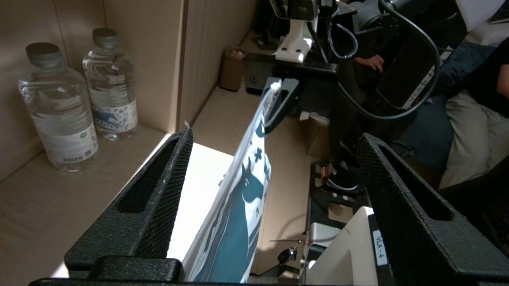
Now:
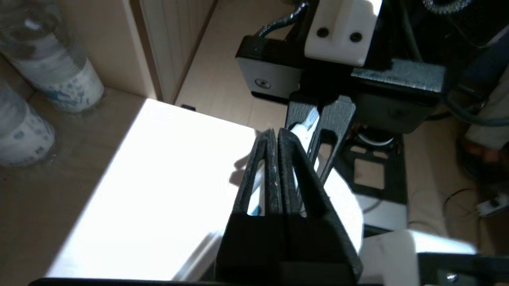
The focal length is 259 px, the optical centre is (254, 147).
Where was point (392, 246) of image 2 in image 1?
[353, 225]
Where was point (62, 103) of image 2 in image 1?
[109, 124]
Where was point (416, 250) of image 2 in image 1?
[366, 215]
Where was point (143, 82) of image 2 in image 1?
[169, 119]
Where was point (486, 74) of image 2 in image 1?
[434, 160]
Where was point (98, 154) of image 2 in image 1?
[126, 166]
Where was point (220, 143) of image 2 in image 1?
[222, 168]
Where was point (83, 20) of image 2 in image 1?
[144, 70]
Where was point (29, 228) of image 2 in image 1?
[64, 212]
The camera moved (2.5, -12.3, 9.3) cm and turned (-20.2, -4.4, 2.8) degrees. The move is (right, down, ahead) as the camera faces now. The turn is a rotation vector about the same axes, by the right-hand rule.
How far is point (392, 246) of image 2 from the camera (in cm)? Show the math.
In image 1: (353, 225)
Lens distortion: small
Corrected for the turn = (353, 225) rotated by (20.2, 4.4, -2.8) degrees = (374, 127)
Parallax in y = 127 − 246 = -119 px
Pixels from centre = 127 − 147 = -20 px
Depth = (focal length × move down − pixels from centre × move ahead) / parallax = (259 × (-12.3) − (-20) × 9.3) / (-119) = (-3185.7 − (-186)) / (-119) = -2999.7 / (-119) = 25.2 cm
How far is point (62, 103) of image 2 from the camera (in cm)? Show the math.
In image 1: (109, 124)
Lens distortion: small
Corrected for the turn = (109, 124) rotated by (20.2, 4.4, -2.8) degrees = (119, 35)
Parallax in y = 35 − 103 = -68 px
Pixels from centre = 35 − 147 = -112 px
Depth = (focal length × move down − pixels from centre × move ahead) / parallax = (259 × (-12.3) − (-112) × 9.3) / (-68) = (-3185.7 − (-1041.6)) / (-68) = -2144.1 / (-68) = 31.5 cm
